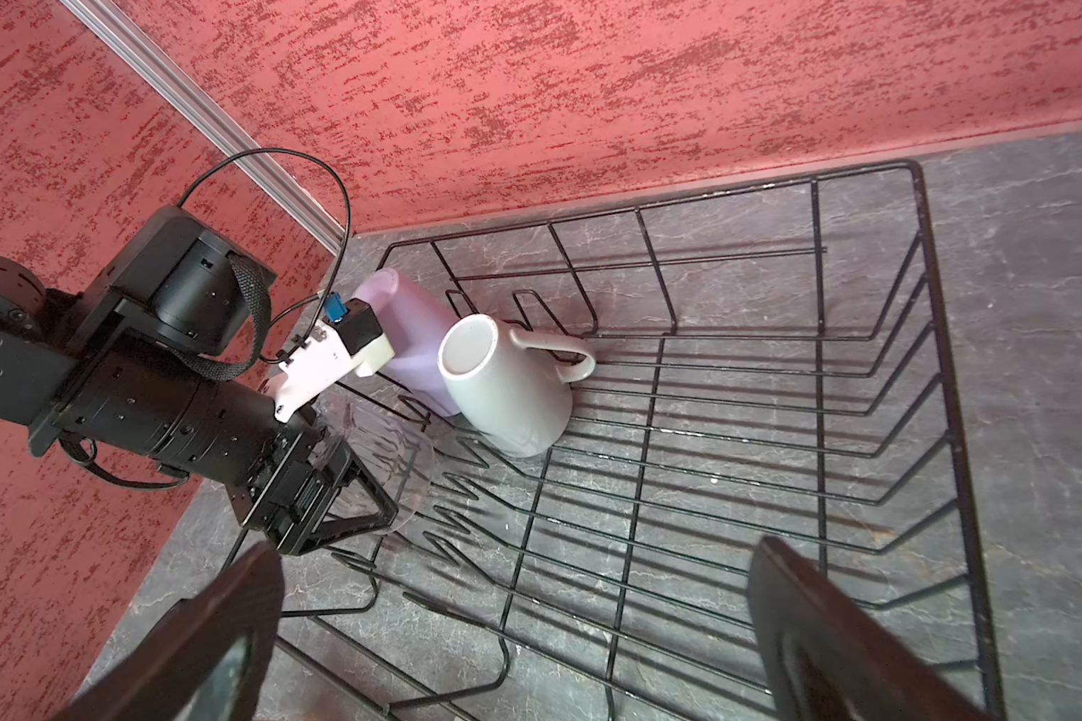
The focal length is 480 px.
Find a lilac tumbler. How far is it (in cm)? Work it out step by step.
Position in the image: (414, 318)
Endpoints: (388, 376), (442, 304)
Span in the image = √((442 - 388)² + (376 - 304)²) = 90 px
Actual span ≈ 7.4 cm
Depth = focal length × actual span / span in the image = 480 × 7.4 / 90 = 39.5 cm
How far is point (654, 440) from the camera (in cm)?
37.8
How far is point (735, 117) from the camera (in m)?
0.457
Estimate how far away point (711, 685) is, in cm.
28.2
